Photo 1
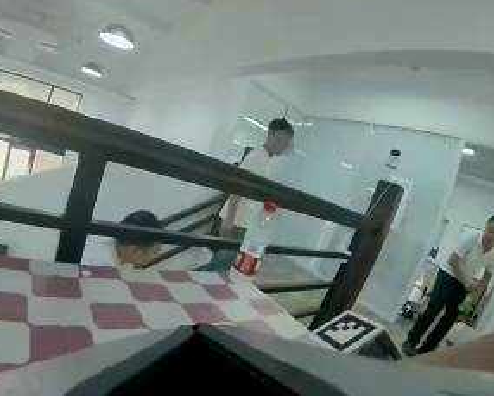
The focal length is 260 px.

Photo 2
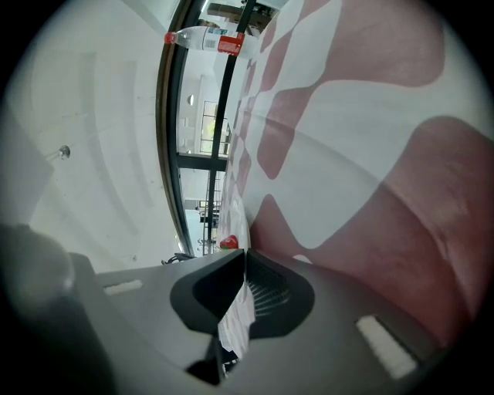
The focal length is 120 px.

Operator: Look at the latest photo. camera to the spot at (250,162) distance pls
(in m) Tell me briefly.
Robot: Depth: 0.18 m.
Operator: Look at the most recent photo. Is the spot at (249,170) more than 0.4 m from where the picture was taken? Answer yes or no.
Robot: no
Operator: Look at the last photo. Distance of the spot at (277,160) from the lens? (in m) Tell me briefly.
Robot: 0.10 m from the camera.
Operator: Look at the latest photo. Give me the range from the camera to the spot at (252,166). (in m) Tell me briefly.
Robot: The spot at (252,166) sits about 0.17 m away.
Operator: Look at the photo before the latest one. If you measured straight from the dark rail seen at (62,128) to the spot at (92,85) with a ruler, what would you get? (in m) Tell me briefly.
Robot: Estimated: 6.18 m.
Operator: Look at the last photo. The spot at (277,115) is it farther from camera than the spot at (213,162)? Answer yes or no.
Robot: no
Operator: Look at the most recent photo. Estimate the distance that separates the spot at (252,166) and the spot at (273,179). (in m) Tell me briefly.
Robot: 0.06 m
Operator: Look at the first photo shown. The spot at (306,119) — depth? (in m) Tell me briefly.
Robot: It's 4.87 m away.
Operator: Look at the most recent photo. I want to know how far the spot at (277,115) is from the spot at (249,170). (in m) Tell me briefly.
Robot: 0.09 m
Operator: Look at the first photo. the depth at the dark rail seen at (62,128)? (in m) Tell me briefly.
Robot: I'd say 0.43 m.
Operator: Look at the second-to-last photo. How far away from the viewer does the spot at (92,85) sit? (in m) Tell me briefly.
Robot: It's roughly 5.11 m from the lens.
